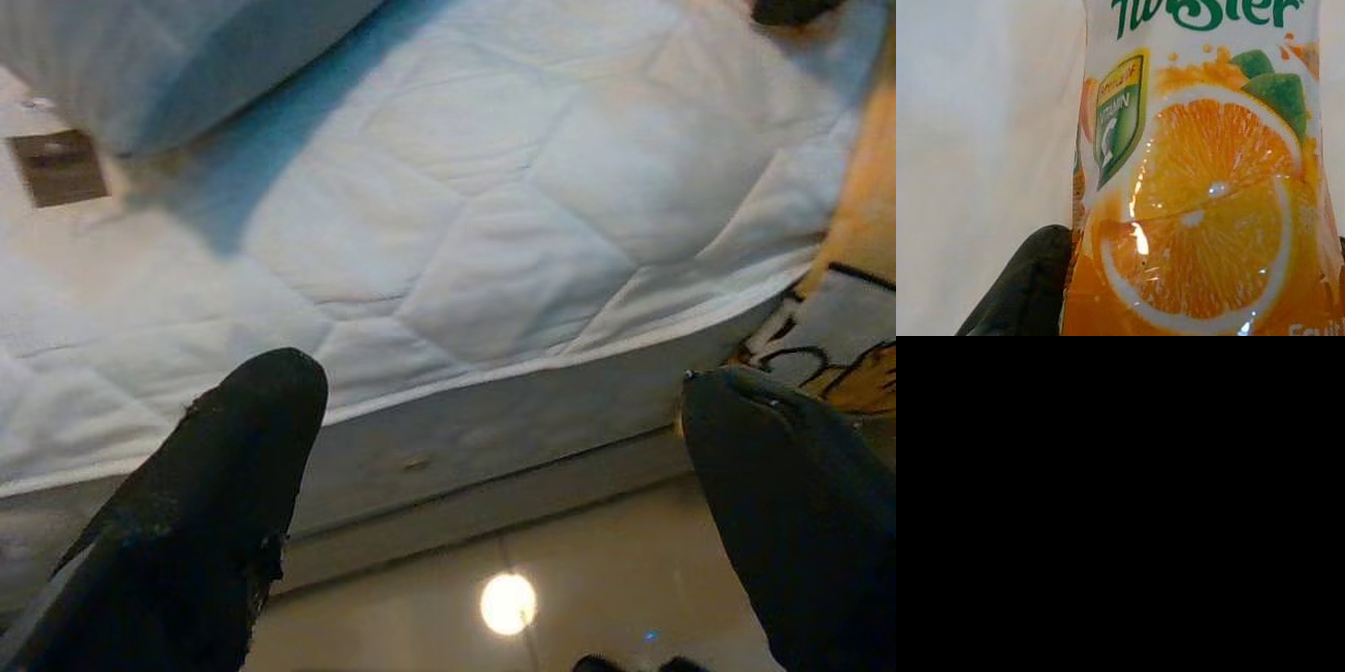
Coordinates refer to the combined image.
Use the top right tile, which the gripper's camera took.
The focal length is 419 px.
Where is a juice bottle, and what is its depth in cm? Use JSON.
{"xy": [1206, 228], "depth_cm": 6.2}
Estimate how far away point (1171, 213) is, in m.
0.064
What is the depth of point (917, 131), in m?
0.128
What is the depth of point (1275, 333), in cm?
6.0
